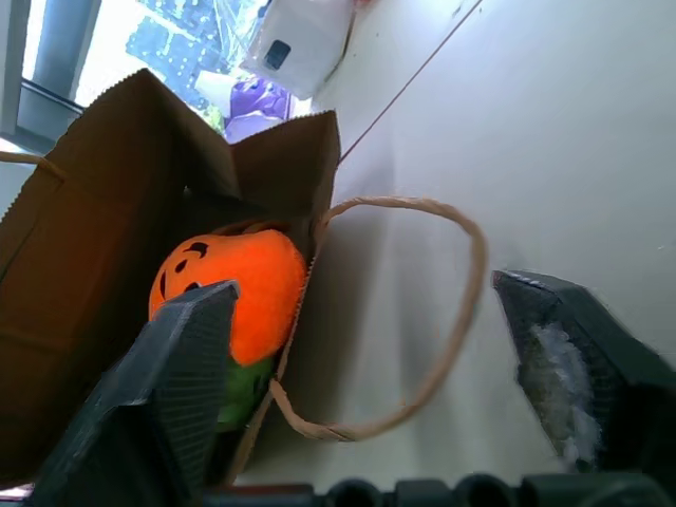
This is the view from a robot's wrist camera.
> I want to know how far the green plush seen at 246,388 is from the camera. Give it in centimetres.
18.8
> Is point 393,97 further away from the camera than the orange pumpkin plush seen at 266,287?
yes
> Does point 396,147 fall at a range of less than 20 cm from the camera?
no
